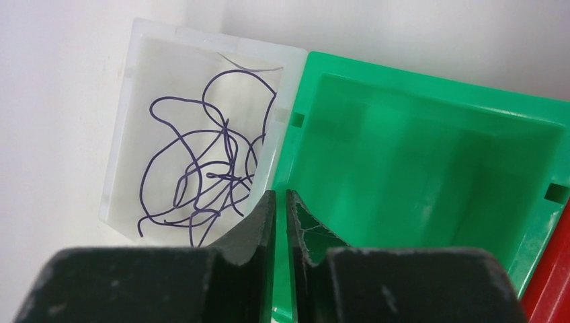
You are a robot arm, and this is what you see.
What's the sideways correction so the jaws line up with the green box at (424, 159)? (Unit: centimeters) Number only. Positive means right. 9.4
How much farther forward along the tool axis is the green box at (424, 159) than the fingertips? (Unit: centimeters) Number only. 4.0
